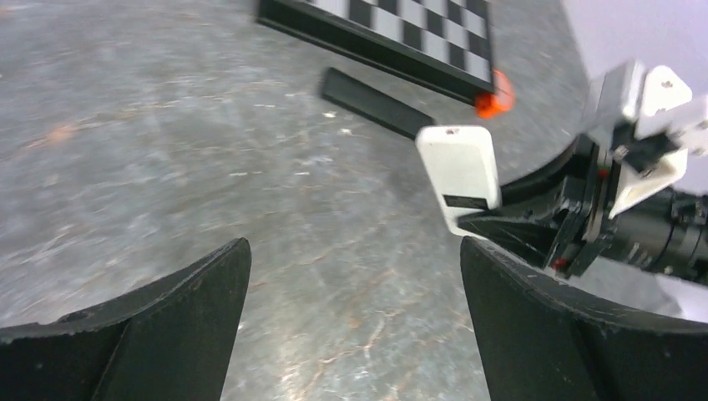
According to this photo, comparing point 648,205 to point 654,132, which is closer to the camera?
point 654,132

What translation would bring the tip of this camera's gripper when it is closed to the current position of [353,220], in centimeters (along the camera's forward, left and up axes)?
(22.2, 0.4, -0.1)

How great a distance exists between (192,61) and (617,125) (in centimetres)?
33.2

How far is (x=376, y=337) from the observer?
13.88 inches

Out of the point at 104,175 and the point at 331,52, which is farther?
the point at 331,52

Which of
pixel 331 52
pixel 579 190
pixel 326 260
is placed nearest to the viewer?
pixel 579 190

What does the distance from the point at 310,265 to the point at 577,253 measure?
8.57 inches

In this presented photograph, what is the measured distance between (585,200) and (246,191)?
262mm

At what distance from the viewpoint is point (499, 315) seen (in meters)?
0.11

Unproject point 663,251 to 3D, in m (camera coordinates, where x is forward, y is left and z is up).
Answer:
(0.223, -0.190, -0.031)

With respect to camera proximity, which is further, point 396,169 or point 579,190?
point 396,169

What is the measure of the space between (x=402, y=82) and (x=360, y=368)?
33.2 cm

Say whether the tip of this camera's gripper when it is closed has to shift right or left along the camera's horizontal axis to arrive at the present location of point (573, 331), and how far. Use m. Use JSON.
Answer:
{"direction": "right", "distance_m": 0.045}

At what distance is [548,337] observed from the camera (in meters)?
0.08

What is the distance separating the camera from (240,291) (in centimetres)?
13.6

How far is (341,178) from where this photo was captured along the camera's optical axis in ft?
1.23

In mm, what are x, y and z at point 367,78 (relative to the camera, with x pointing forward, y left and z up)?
(427, -9, 145)

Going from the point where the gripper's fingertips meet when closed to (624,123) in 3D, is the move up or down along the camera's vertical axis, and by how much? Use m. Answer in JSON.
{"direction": "up", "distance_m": 0.056}

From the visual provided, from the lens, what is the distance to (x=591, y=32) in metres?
0.73

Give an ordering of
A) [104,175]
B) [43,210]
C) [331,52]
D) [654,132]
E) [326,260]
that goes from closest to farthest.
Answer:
[654,132], [43,210], [104,175], [326,260], [331,52]

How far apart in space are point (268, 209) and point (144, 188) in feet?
0.33

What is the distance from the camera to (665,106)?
6.85 inches

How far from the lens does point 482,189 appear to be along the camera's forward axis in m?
0.28

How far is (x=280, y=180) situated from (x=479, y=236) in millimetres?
192

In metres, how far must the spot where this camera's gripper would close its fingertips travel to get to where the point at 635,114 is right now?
0.15

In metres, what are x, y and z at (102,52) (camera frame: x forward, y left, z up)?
(0.294, 0.212, 0.123)

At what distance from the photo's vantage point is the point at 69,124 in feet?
0.89
